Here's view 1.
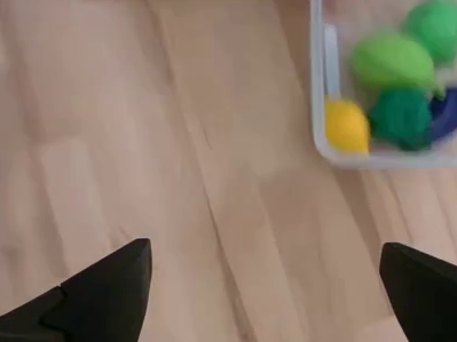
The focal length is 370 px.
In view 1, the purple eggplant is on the right.
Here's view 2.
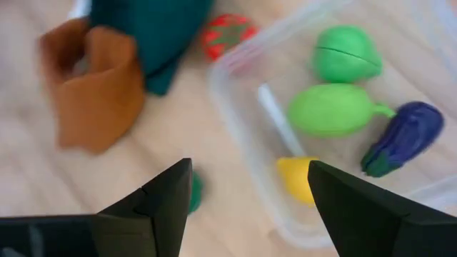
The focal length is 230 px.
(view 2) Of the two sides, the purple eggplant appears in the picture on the right.
